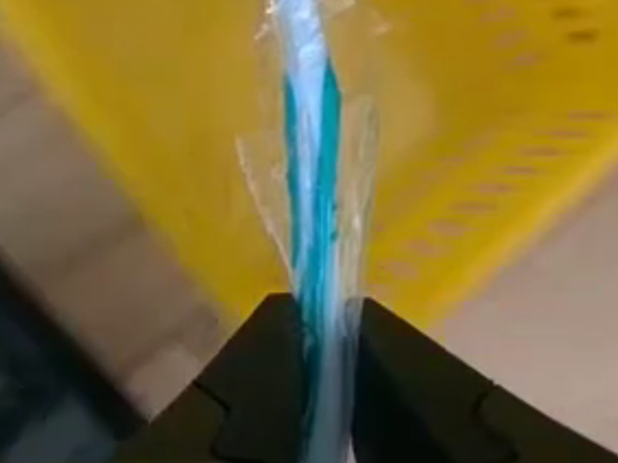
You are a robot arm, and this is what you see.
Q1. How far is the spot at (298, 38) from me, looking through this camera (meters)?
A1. 0.115 meters

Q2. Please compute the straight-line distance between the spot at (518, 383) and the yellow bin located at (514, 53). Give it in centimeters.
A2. 9.5 centimeters

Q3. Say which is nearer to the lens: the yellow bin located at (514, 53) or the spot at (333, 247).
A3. the spot at (333, 247)

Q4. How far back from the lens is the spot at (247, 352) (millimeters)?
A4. 85 millimeters

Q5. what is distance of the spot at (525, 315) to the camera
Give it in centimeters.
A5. 21.3 centimeters

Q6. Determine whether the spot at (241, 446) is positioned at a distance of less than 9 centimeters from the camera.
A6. yes

